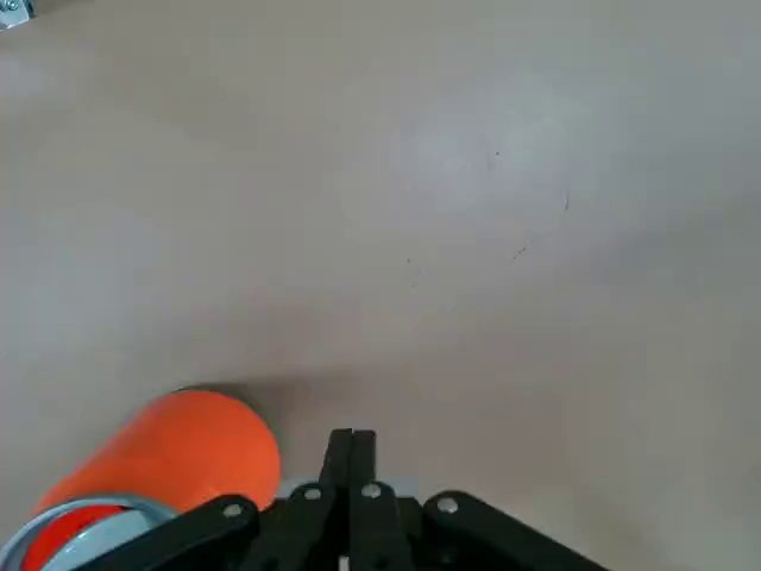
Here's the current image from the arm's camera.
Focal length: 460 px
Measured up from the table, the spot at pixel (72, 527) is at 19.8 centimeters.
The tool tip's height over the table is 36.4 centimeters.
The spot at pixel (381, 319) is 0.0 centimeters above the table.
